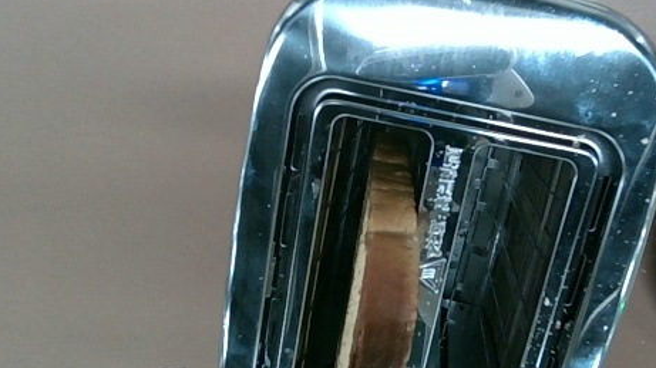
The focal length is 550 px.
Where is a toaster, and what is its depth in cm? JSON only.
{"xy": [524, 98], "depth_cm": 18.7}
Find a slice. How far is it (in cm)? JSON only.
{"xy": [376, 340], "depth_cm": 16.6}
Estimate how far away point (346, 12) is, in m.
0.186
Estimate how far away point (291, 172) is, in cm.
20.3
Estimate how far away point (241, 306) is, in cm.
21.7
